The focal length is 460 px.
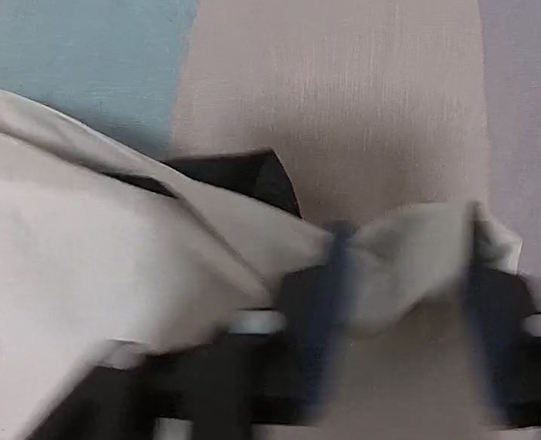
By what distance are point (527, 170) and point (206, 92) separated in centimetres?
14.5

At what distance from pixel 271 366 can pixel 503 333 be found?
0.04 meters

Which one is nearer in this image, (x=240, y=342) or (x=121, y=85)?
(x=240, y=342)

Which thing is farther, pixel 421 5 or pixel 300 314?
pixel 421 5

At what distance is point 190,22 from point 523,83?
16.0 centimetres

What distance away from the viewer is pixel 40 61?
0.21m

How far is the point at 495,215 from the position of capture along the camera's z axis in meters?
0.18

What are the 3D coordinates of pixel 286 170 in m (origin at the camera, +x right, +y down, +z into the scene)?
(0.006, -0.020, 0.187)

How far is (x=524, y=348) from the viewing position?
7.4 cm

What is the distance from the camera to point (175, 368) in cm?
8.2

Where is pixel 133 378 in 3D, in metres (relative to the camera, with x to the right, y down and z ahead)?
(-0.026, 0.029, 0.079)

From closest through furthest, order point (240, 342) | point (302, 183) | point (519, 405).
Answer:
point (519, 405) < point (240, 342) < point (302, 183)

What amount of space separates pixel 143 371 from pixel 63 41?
18.6 cm

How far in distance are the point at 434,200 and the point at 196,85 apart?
0.11 m

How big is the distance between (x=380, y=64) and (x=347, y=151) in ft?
0.14

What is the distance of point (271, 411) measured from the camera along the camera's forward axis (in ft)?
0.25

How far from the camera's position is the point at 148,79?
0.20 metres

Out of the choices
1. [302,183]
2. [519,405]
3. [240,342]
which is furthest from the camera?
[302,183]

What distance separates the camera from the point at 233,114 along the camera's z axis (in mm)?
190

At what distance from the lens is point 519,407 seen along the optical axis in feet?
0.21

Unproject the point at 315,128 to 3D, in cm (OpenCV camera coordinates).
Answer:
(1.8, -3.7, 18.7)

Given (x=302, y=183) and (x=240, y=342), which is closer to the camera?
(x=240, y=342)

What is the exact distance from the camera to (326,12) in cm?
19.5
